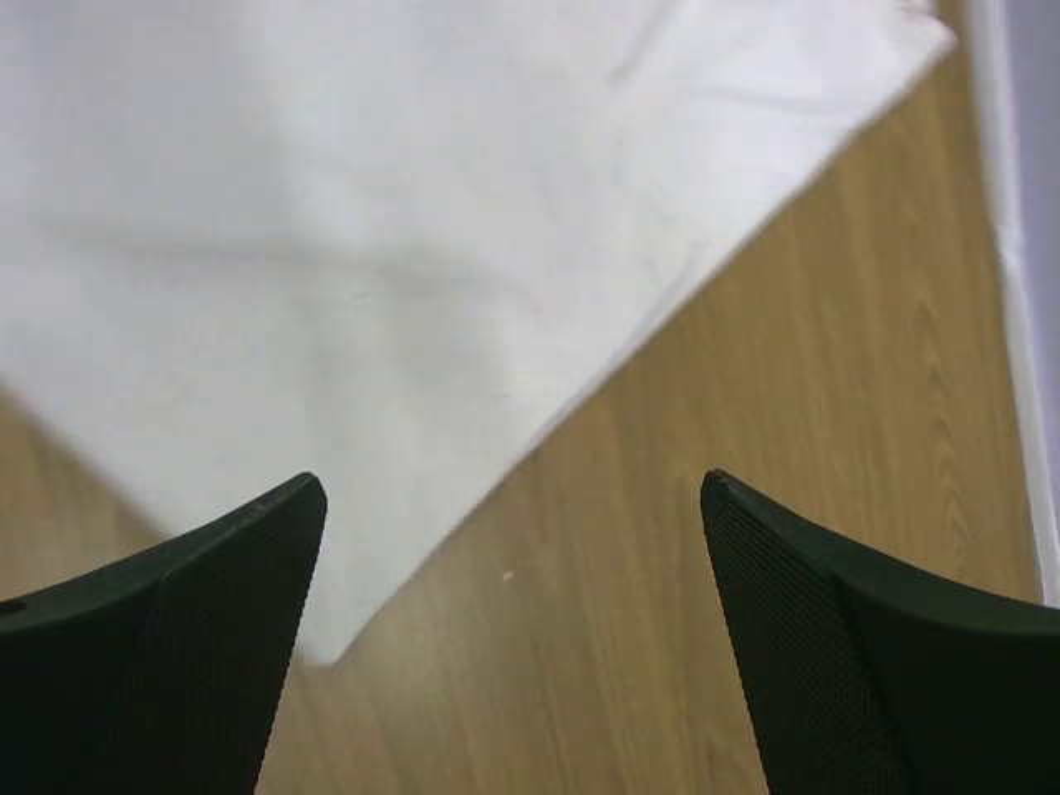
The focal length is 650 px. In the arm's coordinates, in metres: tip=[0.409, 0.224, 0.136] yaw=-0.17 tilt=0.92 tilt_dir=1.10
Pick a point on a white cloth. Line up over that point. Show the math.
White cloth: at (348, 240)
Spot straight below the gripper: (411, 448)
Gap right in the image ≈ -0.024 m
Gap up in the image ≈ 0.080 m
Image right, in the arm's axes = (cos(yaw), sin(yaw)) = (cos(-0.17), sin(-0.17)) = (0.986, -0.169)
Image up, in the arm's axes = (-sin(yaw), cos(yaw)) = (0.169, 0.986)
Move = gap right × image right + gap up × image up = -0.024 × (0.986, -0.169) + 0.080 × (0.169, 0.986) = (-0.010, 0.083) m
New position = tip + move = (0.409, 0.224) + (-0.010, 0.083) = (0.399, 0.307) m
Length of the move = √((-0.010)² + 0.083²) = 0.084 m
Lined up already (within 0.02 m)? 0.084 ≥ 0.02, so no
